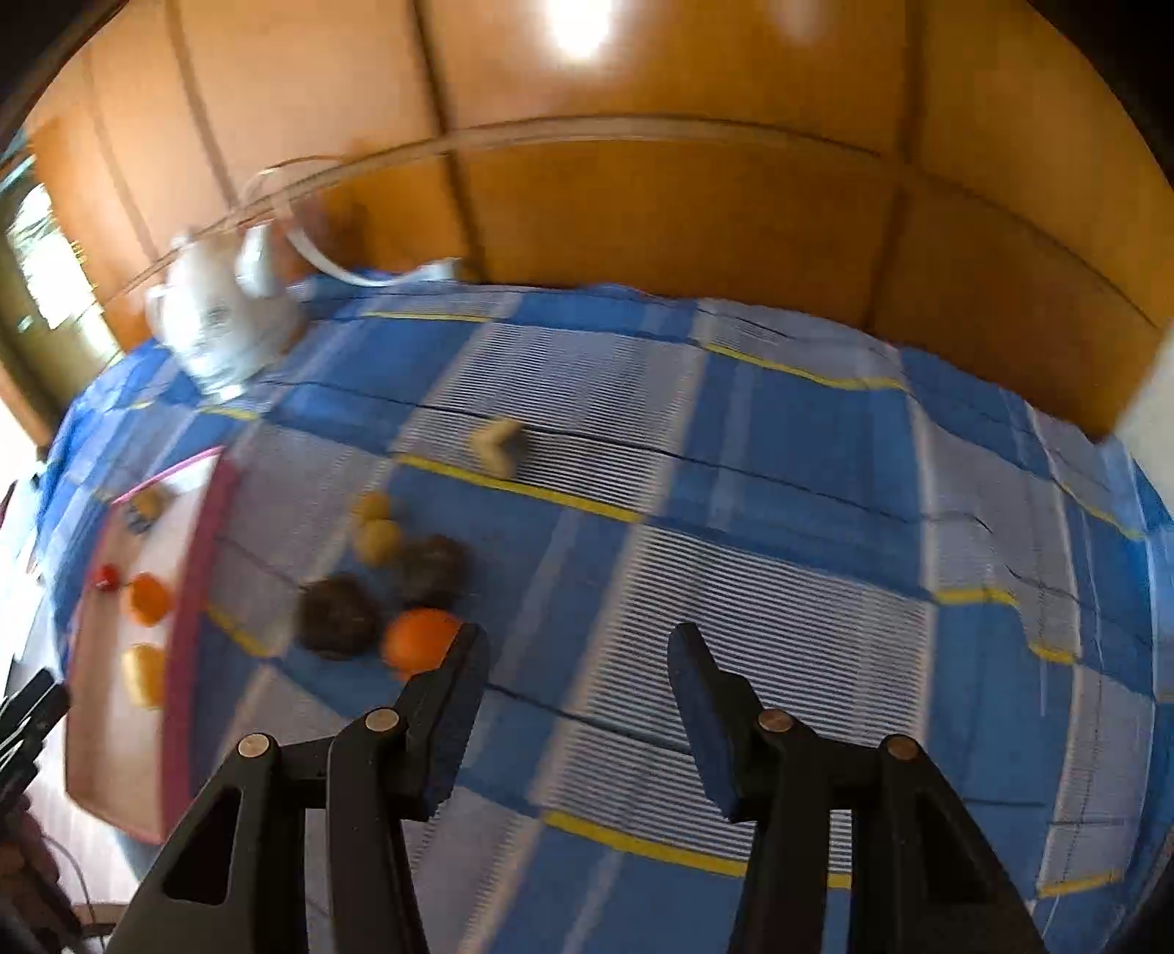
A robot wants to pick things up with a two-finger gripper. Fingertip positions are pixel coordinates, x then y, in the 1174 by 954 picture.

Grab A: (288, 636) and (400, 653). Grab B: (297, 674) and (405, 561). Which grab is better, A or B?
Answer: A

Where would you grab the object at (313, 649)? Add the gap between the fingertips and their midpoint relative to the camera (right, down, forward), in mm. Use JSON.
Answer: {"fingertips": [[320, 564], [388, 682]], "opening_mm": 89, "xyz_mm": [-122, 57, 213]}

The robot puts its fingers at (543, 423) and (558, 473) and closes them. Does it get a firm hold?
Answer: No

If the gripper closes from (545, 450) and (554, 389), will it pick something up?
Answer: No

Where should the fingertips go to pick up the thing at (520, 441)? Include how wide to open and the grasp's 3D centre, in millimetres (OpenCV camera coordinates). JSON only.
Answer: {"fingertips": [[448, 478], [561, 436]], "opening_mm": 73, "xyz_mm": [-43, -33, 264]}

